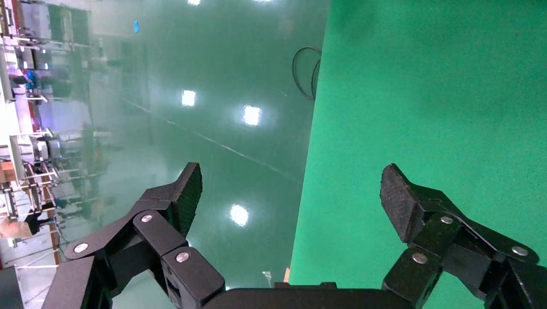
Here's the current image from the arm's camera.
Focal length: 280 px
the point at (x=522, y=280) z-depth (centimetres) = 8.0
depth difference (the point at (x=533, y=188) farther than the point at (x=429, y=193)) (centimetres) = 5.0
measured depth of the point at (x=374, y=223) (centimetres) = 26.1
